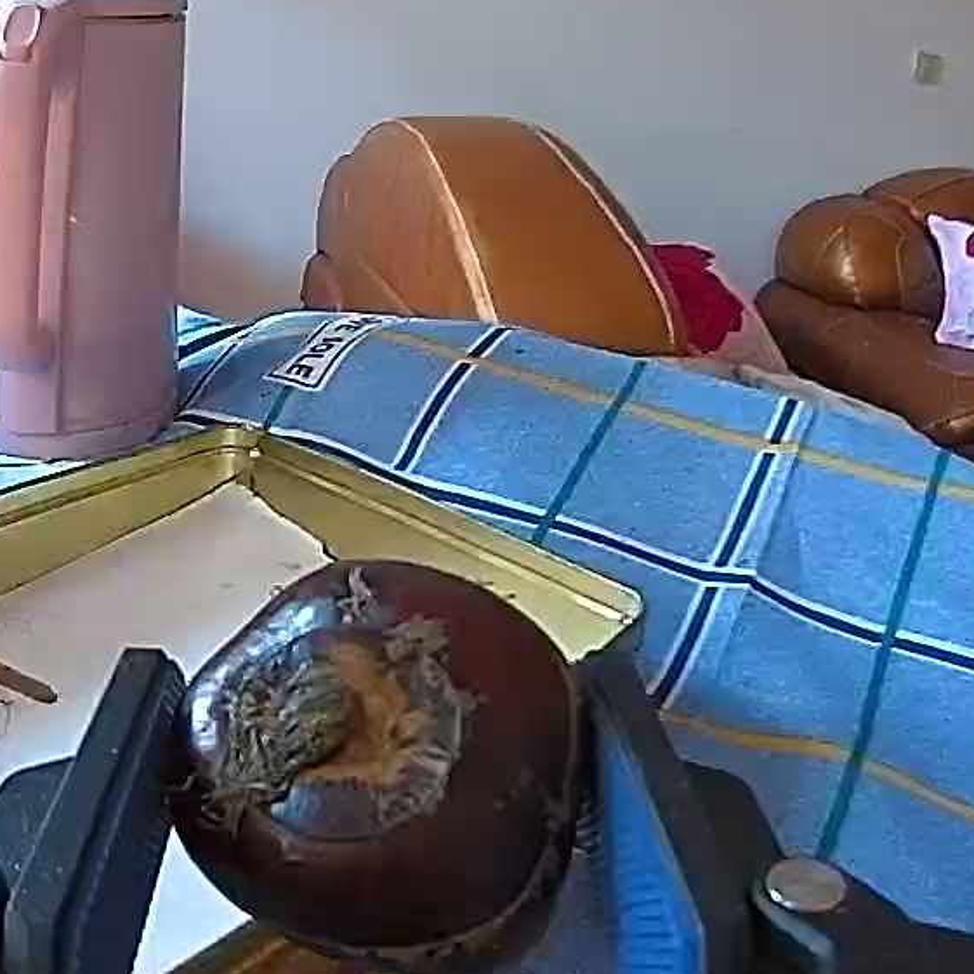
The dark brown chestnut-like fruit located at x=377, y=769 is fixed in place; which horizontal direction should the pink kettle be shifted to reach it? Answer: right
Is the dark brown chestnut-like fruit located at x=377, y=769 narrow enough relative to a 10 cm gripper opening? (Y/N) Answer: Y.
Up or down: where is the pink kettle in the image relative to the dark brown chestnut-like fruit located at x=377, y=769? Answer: up
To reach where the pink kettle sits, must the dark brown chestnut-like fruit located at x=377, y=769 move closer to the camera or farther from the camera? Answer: farther
